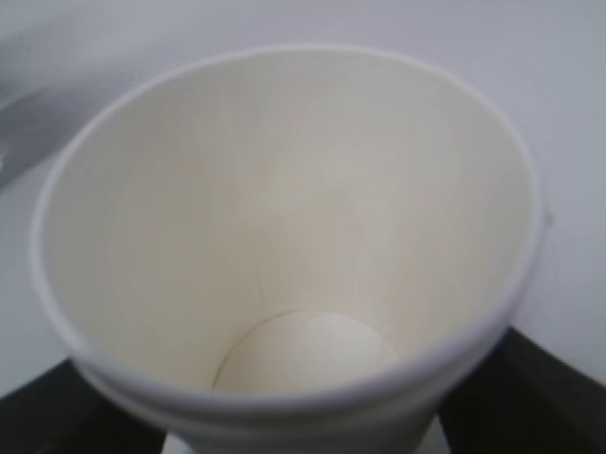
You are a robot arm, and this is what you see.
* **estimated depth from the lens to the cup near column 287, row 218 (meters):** 0.131
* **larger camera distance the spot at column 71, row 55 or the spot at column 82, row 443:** spot at column 71, row 55
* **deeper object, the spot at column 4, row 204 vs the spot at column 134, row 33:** spot at column 134, row 33
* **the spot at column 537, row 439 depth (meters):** 0.073
